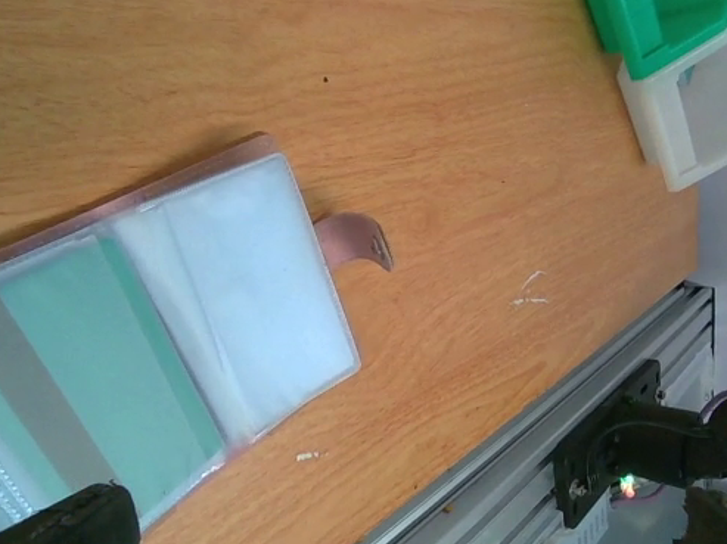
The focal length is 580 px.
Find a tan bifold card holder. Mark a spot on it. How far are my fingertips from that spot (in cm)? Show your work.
Where the fingertips would meet: at (404, 518), depth ≈ 9.5 cm
Tan bifold card holder: at (126, 347), depth ≈ 18.0 cm
Ahead = object depth − fingertip depth = 18.0 − 9.5 = 8.5 cm
Right of the fingertips ≈ -8.7 cm
Down from the fingertips ≈ -2.3 cm
Total distance = √(ahead² + right² + down²) = √(8.5² + (-8.7)² + (-2.3)²) = 12.4 cm
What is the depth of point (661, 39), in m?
0.397
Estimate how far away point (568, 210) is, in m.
0.411
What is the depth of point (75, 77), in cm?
17.2
